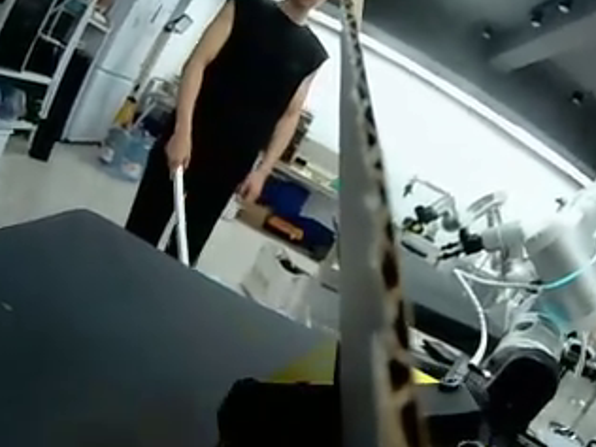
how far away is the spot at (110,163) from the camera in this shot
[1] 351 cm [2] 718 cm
1

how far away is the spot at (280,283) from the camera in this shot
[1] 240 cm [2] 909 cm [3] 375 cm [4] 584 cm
1

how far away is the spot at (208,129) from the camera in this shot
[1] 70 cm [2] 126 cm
2

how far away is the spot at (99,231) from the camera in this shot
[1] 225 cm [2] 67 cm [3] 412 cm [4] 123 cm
2

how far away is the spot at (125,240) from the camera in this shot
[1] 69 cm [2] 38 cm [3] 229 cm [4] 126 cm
1

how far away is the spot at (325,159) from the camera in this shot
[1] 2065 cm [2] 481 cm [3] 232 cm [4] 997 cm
2

